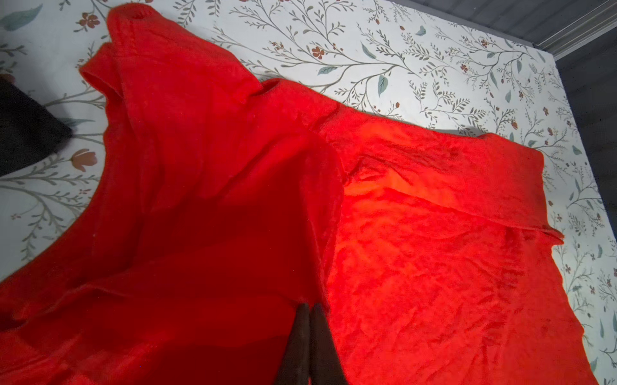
What's the distance from my viewpoint to point (272, 53)? [meters]
0.233

From the camera, how far is point (59, 372)? [meters]
0.119

Find the distance between point (386, 296) and the camera. [meters]
0.218

How much distance separates the camera from point (550, 278)? [meters]
0.309

Which of the two, point (508, 110) or point (305, 40), is further from the camera?
point (508, 110)

Say how far point (542, 174) is from point (508, 110). [meters]
0.111

